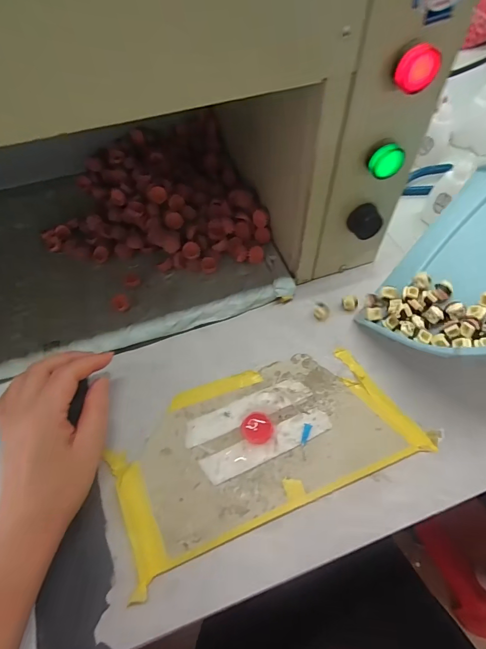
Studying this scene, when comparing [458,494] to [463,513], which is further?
[463,513]

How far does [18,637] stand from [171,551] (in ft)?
0.331

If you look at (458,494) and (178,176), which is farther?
(178,176)

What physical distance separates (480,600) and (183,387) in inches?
33.35

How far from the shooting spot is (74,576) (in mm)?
264

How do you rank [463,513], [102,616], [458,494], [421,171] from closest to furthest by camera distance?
[102,616]
[458,494]
[421,171]
[463,513]

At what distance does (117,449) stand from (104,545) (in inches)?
2.76

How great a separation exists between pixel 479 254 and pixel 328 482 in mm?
267

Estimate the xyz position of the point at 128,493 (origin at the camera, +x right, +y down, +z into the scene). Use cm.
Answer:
(-9.1, 13.4, 29.1)

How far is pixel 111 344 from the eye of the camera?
35.4 cm

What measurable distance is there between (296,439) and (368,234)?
20.8cm

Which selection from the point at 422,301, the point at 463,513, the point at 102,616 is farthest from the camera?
the point at 463,513

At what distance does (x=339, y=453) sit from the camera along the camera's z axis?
31.1cm

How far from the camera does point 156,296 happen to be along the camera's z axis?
0.390 metres

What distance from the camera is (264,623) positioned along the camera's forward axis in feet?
1.356

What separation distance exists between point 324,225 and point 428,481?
0.243 m

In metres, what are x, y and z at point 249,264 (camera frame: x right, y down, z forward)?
(0.008, -0.068, 0.418)

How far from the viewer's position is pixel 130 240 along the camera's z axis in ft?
1.370

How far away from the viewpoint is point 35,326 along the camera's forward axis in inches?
14.88

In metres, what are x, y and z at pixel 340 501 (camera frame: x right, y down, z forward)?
(0.077, 0.140, 0.291)

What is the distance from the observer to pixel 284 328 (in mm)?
389

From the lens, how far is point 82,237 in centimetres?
43.7

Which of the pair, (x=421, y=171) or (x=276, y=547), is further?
(x=421, y=171)
